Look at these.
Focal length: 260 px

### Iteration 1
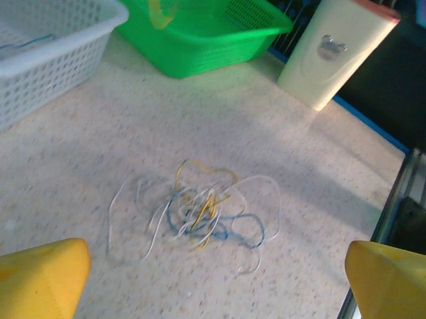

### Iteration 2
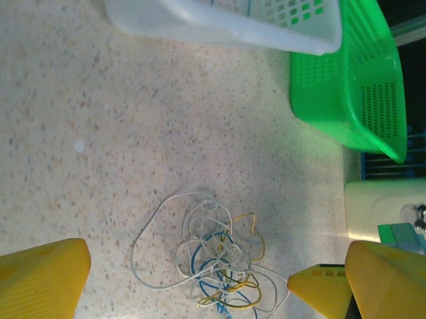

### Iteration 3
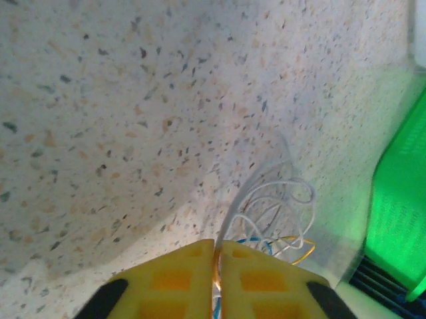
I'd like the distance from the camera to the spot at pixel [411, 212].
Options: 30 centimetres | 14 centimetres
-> 30 centimetres
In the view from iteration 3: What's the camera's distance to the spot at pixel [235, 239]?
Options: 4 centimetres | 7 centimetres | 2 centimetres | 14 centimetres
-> 14 centimetres
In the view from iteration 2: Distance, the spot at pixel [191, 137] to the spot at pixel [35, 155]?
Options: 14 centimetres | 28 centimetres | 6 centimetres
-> 14 centimetres
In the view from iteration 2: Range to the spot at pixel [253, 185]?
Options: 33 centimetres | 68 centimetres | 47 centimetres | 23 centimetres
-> 33 centimetres
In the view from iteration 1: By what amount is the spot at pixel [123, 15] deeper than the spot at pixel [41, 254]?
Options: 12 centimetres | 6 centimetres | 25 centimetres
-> 25 centimetres
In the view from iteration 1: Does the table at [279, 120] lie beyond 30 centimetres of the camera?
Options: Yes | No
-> Yes
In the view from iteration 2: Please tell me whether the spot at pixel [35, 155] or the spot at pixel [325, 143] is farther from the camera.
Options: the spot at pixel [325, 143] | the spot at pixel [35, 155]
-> the spot at pixel [325, 143]
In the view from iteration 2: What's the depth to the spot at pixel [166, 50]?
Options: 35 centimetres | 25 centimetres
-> 25 centimetres
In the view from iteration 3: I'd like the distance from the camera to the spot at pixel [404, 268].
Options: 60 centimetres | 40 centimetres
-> 40 centimetres
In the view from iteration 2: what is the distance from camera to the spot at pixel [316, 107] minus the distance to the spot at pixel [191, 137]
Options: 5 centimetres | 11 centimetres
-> 11 centimetres
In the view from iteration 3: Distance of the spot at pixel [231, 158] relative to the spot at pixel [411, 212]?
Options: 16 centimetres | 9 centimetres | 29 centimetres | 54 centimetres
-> 29 centimetres
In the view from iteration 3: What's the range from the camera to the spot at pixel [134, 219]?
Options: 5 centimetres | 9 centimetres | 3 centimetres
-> 9 centimetres
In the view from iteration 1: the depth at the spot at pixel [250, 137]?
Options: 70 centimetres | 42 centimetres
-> 42 centimetres
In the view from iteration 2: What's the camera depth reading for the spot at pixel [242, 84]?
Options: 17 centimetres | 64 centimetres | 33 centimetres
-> 33 centimetres
